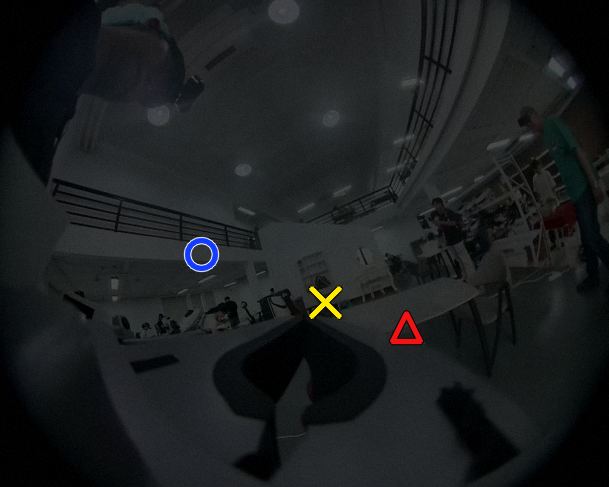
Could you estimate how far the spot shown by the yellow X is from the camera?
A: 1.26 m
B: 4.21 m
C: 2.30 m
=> B
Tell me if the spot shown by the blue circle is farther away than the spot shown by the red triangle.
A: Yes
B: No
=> A
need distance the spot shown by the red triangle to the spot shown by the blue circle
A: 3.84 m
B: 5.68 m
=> A
